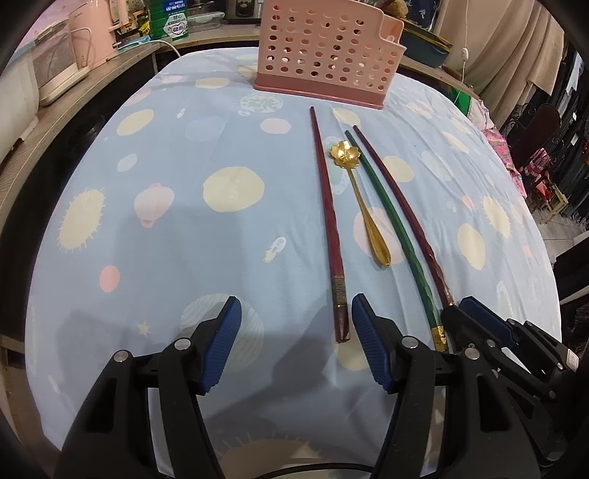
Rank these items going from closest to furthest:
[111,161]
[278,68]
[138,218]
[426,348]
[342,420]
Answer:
[426,348] < [342,420] < [138,218] < [111,161] < [278,68]

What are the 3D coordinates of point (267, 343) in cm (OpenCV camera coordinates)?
(-1.5, 5.8, 11.6)

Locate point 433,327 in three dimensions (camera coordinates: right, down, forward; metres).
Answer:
(0.095, 0.061, 0.127)

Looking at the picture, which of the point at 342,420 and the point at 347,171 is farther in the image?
the point at 347,171

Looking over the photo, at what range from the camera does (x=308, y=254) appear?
0.475ft

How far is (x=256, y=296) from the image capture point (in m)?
0.128

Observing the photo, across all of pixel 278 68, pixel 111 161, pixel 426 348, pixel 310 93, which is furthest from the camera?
pixel 310 93

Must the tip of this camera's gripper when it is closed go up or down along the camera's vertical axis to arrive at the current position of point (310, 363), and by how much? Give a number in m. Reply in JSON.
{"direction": "down", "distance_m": 0.035}

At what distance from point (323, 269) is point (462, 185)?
212 mm

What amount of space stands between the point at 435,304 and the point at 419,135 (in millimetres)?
223

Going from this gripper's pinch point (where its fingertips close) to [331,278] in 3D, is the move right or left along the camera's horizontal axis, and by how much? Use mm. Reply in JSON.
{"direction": "right", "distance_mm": 23}

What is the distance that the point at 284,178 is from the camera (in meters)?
0.173

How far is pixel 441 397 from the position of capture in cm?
10.2

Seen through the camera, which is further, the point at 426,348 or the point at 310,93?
the point at 310,93

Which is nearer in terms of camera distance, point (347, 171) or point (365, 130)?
point (347, 171)

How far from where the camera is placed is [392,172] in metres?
0.196

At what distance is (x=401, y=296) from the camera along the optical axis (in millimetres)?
138

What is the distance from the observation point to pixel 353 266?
0.145 meters

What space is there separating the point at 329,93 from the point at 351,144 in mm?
106

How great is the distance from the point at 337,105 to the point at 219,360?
285 mm

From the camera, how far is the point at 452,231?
6.82 inches

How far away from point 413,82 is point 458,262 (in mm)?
500

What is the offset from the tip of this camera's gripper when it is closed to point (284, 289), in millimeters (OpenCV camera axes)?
(-6, -5, 2)

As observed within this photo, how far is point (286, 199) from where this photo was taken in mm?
164

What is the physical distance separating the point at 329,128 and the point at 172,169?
159 mm

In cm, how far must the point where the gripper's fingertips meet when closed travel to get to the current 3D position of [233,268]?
4.1

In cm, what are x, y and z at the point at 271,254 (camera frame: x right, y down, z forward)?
(-1.5, 0.9, 14.2)
